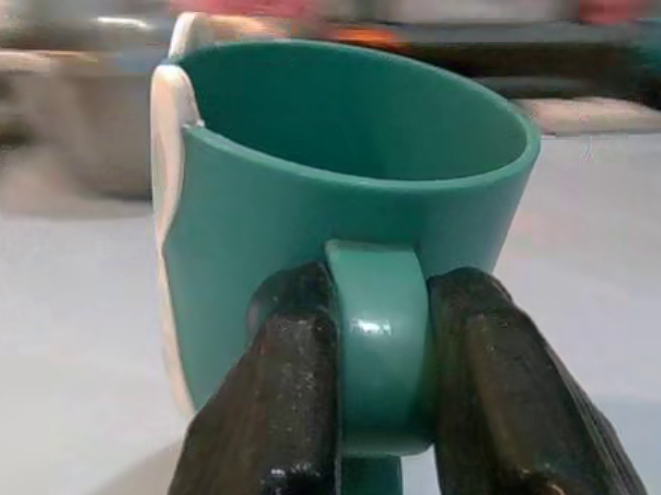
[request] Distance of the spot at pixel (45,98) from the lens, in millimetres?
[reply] 384 millimetres
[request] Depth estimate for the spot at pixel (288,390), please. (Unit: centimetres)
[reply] 6.4 centimetres
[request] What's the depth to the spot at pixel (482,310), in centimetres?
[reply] 7.6 centimetres
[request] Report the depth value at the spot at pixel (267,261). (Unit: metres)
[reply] 0.104 metres
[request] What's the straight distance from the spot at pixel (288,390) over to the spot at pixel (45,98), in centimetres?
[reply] 37.8 centimetres
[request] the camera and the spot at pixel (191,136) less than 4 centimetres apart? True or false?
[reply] false
